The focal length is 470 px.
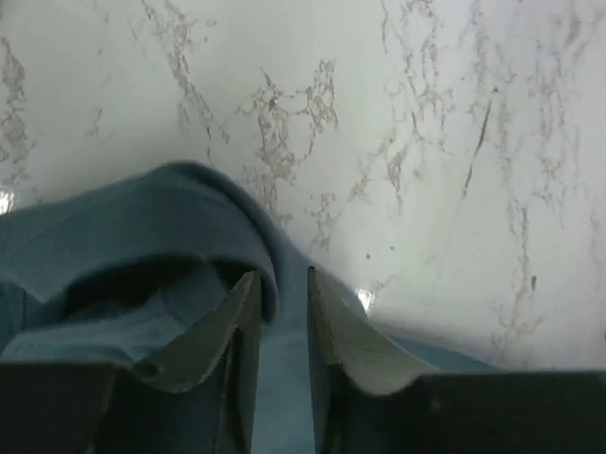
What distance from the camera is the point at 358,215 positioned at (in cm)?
35.4

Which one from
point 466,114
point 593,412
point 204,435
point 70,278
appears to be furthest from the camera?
point 466,114

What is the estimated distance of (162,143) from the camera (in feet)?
0.953

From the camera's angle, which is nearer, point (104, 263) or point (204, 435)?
point (204, 435)

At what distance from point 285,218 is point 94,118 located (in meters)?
0.140

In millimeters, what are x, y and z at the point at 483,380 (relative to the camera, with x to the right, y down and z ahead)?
(13, 11, 34)

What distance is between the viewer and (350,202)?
13.79 inches

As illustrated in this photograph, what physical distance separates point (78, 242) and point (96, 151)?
0.064 meters

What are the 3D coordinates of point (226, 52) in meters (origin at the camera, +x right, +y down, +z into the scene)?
(-0.050, -0.115, 0.302)

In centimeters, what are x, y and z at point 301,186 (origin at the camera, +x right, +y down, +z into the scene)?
(-0.2, -2.9, 33.2)

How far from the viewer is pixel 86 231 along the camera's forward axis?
0.243 metres

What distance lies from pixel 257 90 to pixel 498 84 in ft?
0.720

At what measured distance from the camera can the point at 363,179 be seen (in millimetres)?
353

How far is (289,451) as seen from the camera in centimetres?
32.6

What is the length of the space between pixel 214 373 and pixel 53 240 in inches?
7.89

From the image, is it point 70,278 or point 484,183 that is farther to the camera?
point 484,183

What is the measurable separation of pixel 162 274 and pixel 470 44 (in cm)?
30.8

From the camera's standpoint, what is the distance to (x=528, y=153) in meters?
0.421

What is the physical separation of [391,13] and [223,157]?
0.172 meters

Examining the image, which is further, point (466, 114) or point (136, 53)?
point (466, 114)

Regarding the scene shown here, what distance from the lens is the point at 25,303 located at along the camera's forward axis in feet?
0.792

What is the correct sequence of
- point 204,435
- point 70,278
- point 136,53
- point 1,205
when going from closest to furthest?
point 204,435 → point 70,278 → point 1,205 → point 136,53

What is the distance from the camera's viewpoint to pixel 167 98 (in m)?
0.289
